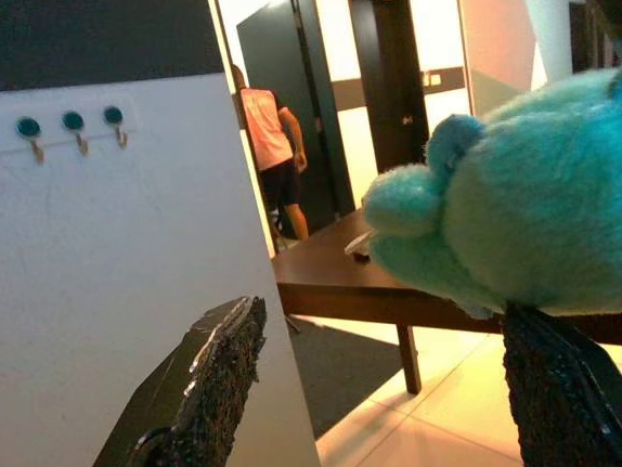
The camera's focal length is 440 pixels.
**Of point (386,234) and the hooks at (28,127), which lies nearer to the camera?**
Point (386,234).

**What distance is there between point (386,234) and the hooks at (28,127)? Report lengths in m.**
0.431 m.

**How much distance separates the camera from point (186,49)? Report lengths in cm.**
53.0 cm.

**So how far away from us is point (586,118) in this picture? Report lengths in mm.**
90 mm.

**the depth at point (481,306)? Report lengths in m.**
0.108 m.

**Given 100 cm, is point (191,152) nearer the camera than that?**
Yes.

